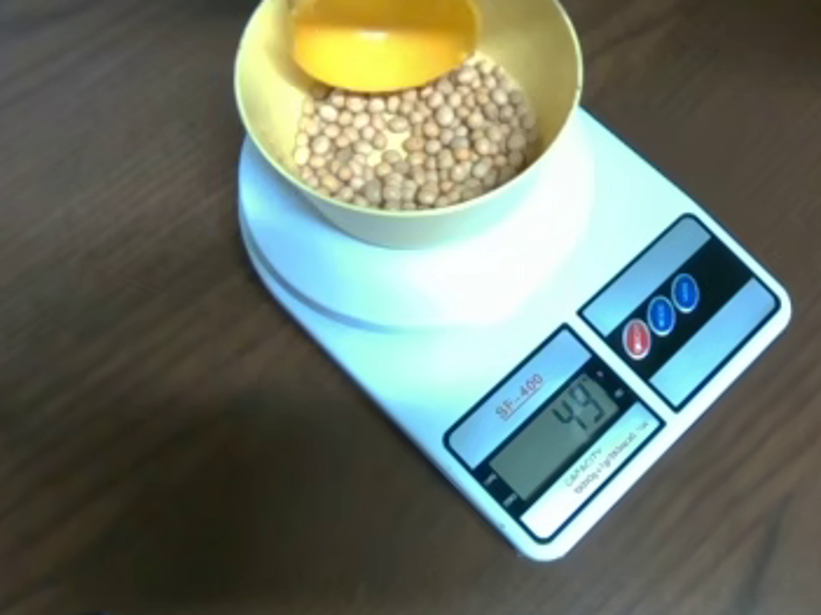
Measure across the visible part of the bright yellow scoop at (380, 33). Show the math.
True size ≈ 6.5 cm
Edges: (293, 33), (478, 33)
Size in the image = 478 − 293 = 185 px
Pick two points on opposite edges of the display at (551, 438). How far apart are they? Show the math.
True size ≈ 5.1 cm
Edges: (506, 483), (602, 390)
Size in the image = √((602 − 506)² + (483 − 390)²) = 134 px
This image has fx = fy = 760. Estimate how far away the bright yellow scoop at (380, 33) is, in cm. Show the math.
Distance = focal length × true size / size in the image = 760 × 6.5 / 185 = 26.7 cm
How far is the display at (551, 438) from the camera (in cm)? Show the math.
Distance = focal length × true size / size in the image = 760 × 5.1 / 134 = 28.9 cm
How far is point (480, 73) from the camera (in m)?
0.305
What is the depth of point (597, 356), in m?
0.293
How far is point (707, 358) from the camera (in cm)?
29.8
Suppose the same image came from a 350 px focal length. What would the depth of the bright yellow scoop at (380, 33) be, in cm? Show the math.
Distance = focal length × true size / size in the image = 350 × 6.5 / 185 = 12.3 cm
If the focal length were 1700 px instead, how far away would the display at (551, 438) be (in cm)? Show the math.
Distance = focal length × true size / size in the image = 1700 × 5.1 / 134 = 64.7 cm
